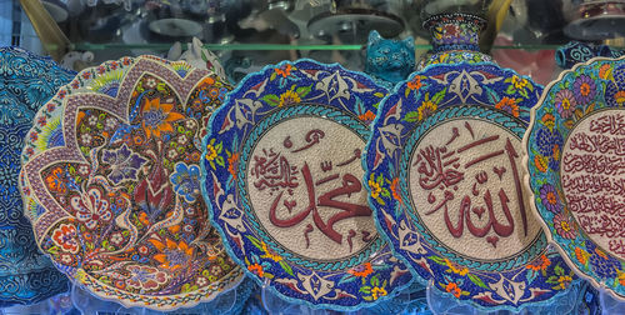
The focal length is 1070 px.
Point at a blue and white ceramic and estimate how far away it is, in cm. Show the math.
Position in the image: (299, 185)
Edges: (269, 68), (331, 308)
Apparent size = sqrt((331 - 269)**2 + (308 - 68)**2) = 248 px
Physical size ~ 29.1 cm
Distance = focal length * physical size / apparent size = 1070 * 29.1 / 248 = 125.6 cm
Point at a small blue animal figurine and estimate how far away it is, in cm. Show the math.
Position in the image: (389, 59)
Edges: (368, 44), (410, 73)
Apparent size = sqrt((410 - 368)**2 + (73 - 44)**2) = 51 px
Physical size ~ 6.5 cm
Distance = focal length * physical size / apparent size = 1070 * 6.5 / 51 = 136.4 cm
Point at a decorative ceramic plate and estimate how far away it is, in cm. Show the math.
Position in the image: (128, 184)
Edges: (110, 61), (148, 306)
Apparent size = sqrt((148 - 110)**2 + (306 - 61)**2) = 248 px
Physical size ~ 29.9 cm
Distance = focal length * physical size / apparent size = 1070 * 29.9 / 248 = 129.0 cm
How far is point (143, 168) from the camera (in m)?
1.314
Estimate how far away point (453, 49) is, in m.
1.354
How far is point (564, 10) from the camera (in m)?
1.509
